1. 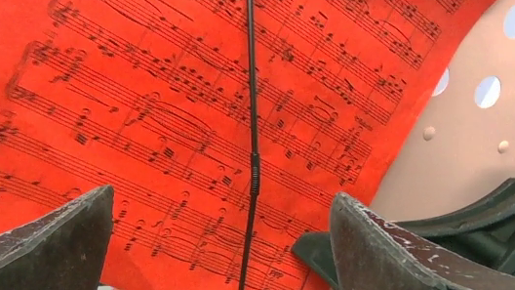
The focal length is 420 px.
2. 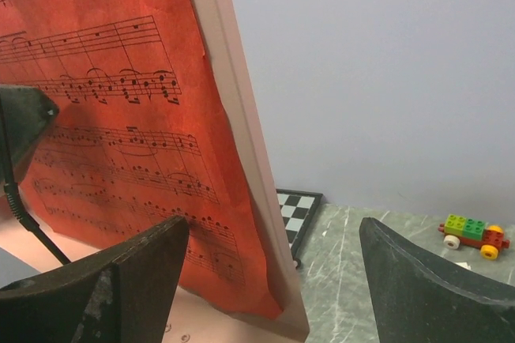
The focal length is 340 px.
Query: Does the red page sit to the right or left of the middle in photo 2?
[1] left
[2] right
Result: 1
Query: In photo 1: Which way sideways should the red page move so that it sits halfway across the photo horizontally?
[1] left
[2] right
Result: 2
